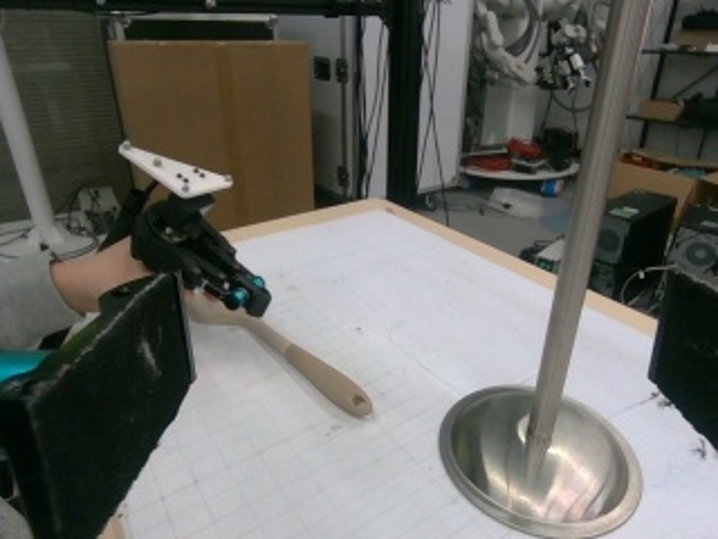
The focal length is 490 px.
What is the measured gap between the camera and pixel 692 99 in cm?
331.3

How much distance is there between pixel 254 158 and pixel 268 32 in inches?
23.63

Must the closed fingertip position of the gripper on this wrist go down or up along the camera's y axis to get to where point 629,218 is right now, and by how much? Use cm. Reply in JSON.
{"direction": "up", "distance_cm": 18.5}

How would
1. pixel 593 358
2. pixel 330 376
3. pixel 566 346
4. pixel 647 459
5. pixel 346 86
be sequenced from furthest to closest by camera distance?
pixel 346 86, pixel 593 358, pixel 330 376, pixel 647 459, pixel 566 346

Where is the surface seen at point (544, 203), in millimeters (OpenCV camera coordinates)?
(1270, -454, 3318)

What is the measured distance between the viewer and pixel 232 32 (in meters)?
2.195

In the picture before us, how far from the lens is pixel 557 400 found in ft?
1.122

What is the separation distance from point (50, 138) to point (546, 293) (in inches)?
107.42

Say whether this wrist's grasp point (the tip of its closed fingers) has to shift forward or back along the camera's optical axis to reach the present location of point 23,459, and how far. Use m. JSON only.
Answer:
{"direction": "back", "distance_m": 0.057}

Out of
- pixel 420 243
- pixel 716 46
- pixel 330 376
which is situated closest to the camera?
pixel 330 376

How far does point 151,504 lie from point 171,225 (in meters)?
0.217

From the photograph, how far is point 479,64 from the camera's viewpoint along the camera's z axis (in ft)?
11.700

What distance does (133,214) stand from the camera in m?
0.477

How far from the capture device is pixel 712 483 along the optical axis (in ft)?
1.118

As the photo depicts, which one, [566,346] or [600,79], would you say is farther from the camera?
[566,346]

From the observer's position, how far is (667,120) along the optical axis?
135.09 inches

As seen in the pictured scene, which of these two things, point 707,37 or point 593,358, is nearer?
point 593,358

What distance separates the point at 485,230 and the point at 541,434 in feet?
8.639

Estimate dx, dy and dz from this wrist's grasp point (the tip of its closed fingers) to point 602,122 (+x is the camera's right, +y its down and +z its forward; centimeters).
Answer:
(12.2, -8.7, 15.0)

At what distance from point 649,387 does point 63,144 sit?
2878 millimetres

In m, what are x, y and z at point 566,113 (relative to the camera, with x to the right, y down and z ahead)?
(1.635, -1.229, 3.797)

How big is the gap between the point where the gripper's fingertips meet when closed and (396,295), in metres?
0.485

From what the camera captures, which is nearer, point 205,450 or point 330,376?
point 205,450

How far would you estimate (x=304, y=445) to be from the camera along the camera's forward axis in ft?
1.252

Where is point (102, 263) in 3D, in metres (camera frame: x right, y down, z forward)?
(-0.235, -0.005, 0.449)

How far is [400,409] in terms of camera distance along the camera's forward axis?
41.6 centimetres

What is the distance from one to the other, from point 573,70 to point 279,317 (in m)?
3.617
